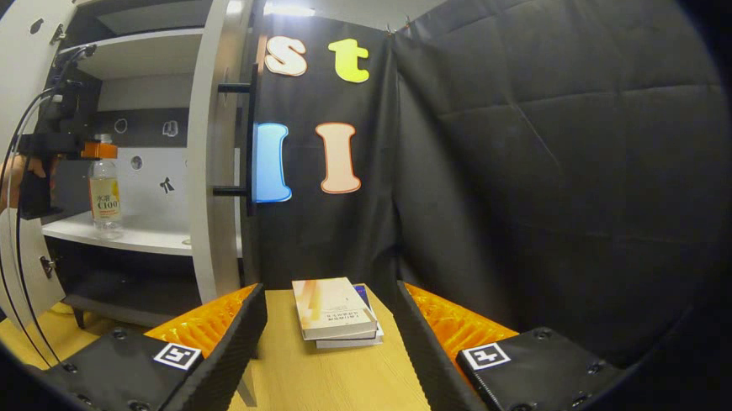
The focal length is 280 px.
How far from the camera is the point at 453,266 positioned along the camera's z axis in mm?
887

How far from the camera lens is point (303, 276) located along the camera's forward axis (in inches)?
38.54

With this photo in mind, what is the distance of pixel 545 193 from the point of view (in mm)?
603

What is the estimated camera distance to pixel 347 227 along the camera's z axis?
1052 millimetres

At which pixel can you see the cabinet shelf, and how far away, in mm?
(145, 239), 392 mm

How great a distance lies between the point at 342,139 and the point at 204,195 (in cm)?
88.5

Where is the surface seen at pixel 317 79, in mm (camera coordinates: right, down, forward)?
(-183, -567, 937)

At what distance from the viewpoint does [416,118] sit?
1018mm

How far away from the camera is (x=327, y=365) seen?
549mm

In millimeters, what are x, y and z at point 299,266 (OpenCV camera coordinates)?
(-245, 269, 963)

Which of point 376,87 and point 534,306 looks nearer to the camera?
point 534,306

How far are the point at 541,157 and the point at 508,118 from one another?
0.168m

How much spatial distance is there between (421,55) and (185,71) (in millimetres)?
913

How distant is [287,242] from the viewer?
923 mm

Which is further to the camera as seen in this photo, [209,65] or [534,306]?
[534,306]

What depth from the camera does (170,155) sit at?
1.776 ft

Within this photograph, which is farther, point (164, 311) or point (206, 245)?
point (164, 311)

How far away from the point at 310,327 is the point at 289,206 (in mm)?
499
